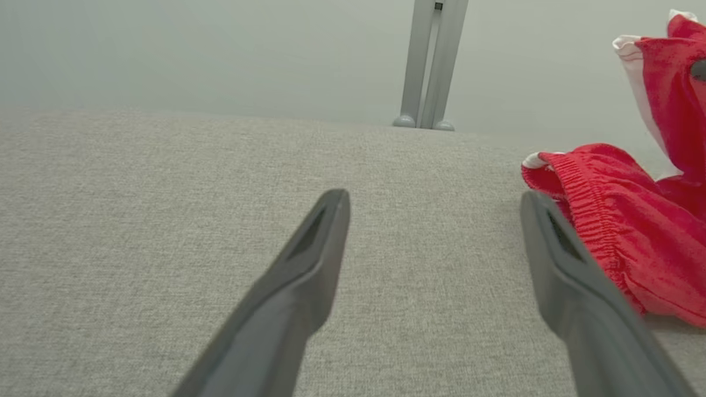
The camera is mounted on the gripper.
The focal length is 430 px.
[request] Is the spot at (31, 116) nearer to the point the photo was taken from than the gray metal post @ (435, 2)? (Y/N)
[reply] Y
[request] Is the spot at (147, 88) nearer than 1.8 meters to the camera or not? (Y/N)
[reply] Y
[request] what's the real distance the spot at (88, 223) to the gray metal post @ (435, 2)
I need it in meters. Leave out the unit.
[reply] 0.561
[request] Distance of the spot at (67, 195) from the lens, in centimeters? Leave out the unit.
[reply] 29.9
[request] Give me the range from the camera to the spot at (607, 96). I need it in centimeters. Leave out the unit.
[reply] 71.8
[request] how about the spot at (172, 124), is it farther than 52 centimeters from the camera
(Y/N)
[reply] N
